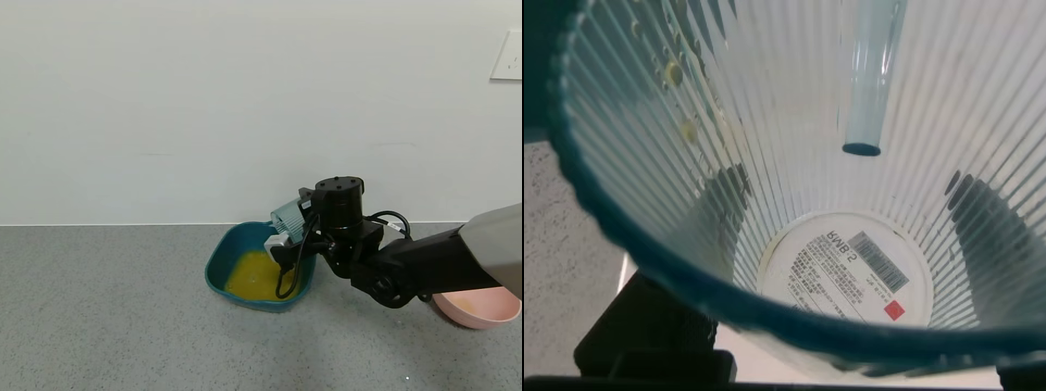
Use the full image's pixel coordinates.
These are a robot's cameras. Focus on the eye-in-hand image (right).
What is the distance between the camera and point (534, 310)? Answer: Roughly 30 cm from the viewpoint.
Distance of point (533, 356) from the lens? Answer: Roughly 33 cm from the viewpoint.
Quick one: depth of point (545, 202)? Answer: Looks like 25 cm.
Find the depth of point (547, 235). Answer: Maybe 27 cm.
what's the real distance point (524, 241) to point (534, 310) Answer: Straight line: 8 cm.
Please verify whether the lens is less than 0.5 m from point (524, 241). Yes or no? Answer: yes
